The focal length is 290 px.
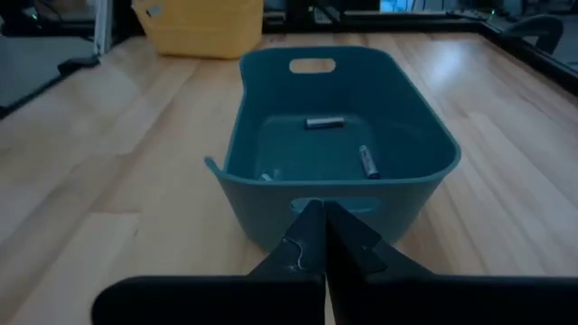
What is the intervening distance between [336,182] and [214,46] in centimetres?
42.0

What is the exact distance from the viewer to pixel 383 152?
27.3cm

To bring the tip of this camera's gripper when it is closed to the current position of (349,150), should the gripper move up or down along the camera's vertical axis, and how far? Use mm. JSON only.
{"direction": "up", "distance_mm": 32}

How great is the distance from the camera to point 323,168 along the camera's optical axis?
26.9 centimetres

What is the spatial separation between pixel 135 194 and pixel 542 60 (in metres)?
0.563

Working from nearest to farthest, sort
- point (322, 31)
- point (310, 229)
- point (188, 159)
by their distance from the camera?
point (310, 229), point (188, 159), point (322, 31)

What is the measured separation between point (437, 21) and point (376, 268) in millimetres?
678

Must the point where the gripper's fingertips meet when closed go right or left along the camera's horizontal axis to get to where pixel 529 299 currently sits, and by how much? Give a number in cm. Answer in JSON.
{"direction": "right", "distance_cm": 1.8}

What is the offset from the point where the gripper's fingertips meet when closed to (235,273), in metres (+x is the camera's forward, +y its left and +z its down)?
(0.083, 0.048, 0.054)

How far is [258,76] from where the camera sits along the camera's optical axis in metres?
0.303

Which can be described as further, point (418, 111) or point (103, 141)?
point (103, 141)

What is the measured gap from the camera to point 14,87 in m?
0.435

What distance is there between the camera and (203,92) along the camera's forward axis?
1.321 feet

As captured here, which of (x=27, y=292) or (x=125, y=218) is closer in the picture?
(x=27, y=292)

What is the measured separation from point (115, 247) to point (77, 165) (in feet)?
0.411

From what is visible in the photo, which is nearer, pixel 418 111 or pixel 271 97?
pixel 418 111

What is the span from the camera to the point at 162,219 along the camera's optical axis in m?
0.229

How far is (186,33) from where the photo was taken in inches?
18.60

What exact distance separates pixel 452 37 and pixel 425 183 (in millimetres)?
557

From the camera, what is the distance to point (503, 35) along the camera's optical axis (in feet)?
1.659

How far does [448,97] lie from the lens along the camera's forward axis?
0.376m

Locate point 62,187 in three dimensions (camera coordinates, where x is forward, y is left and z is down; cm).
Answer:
(26.0, 20.6, 2.1)

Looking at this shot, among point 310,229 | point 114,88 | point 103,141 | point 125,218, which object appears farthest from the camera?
point 114,88

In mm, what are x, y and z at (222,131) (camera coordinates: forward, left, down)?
(325, 77, -36)

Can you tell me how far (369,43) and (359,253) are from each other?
556mm

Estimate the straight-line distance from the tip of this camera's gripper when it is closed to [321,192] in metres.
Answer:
0.036

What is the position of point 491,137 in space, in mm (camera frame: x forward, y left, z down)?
(306, -210, -27)
